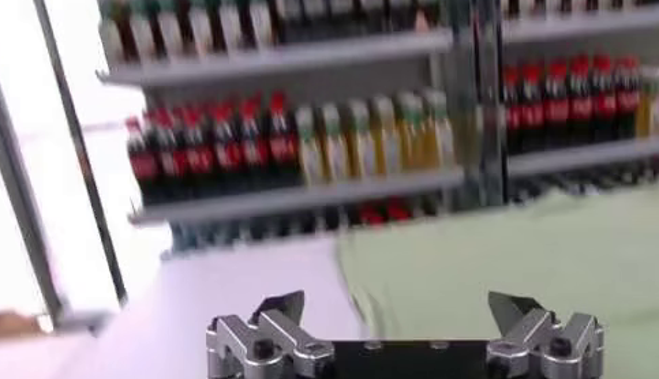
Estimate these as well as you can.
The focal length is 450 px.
Compute the norm of the vector from pixel [63, 218] to pixel [603, 301]. Report lengths in centimetres. Answer: 197.1
Calculate the distance from pixel [420, 130] to pixel [107, 33]. Report lengths in centimetres. Answer: 75.1
Which one is less deep in the scene, pixel [63, 218] or pixel [400, 89]? Answer: pixel [400, 89]
Order pixel [603, 301] and pixel [420, 130] by distance to the camera: which is closest? Answer: pixel [603, 301]
Estimate depth: pixel [107, 33]. Report lengths in centimetres. Answer: 106.9
depth from camera for pixel [549, 52]
Report lengths in centimetres. Answer: 114.4
how far away is pixel [213, 23] from the camera in this shot
Report lengths in centimetres. Answer: 107.6
